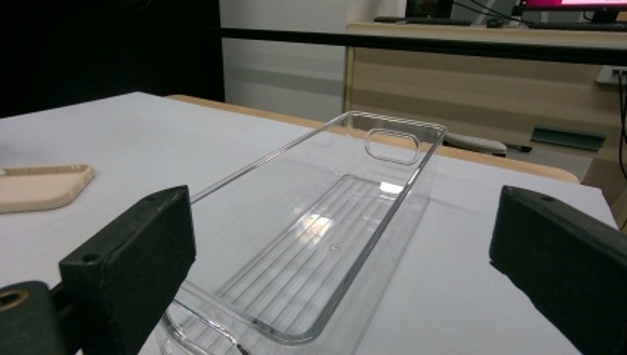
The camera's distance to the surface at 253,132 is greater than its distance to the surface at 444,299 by 0.282 meters.
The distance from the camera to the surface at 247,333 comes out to 0.119 meters.
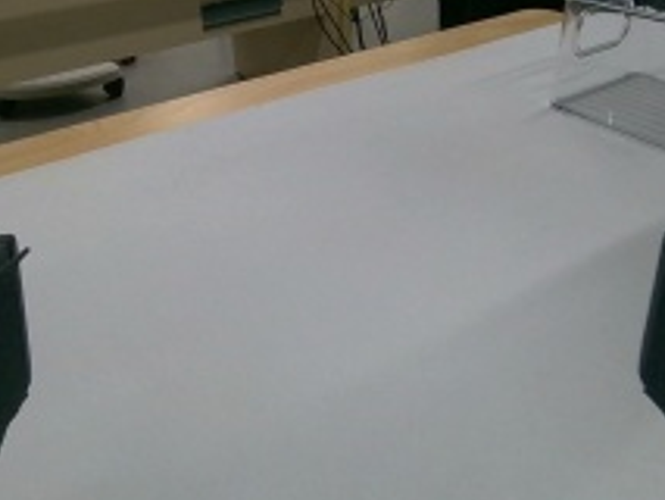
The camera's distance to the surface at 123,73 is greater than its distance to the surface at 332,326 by 1.884 meters.
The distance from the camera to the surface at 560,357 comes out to 0.264 meters.
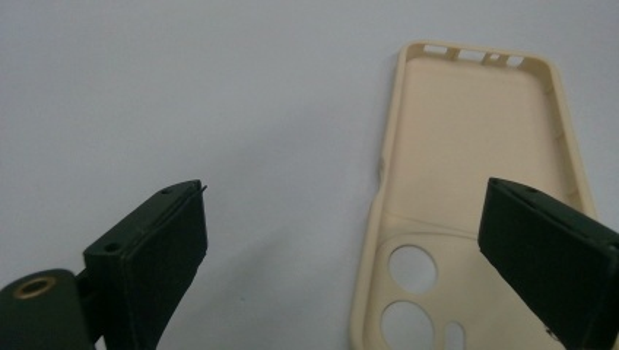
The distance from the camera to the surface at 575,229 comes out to 0.063 meters.
